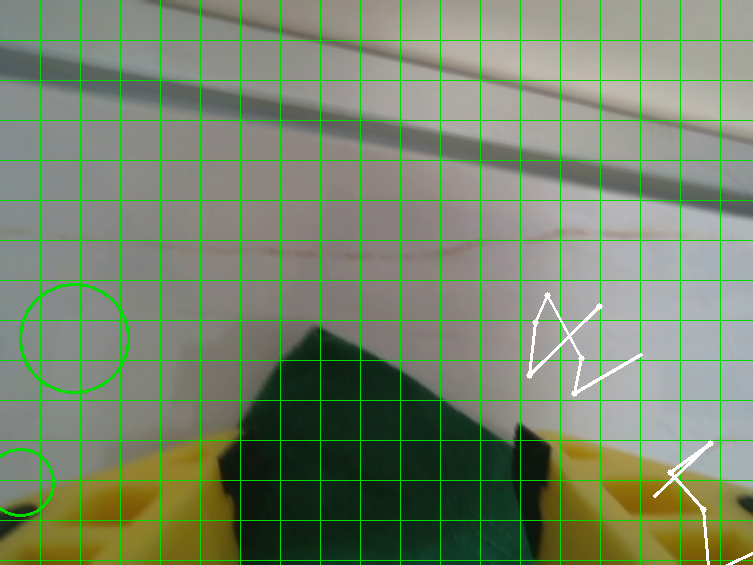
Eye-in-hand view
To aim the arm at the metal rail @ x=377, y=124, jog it 0.2 cm to the left and 5.7 cm up.
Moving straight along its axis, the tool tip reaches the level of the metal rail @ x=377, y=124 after 5.3 cm.
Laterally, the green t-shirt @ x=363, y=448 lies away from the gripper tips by 0.4 cm to the left.
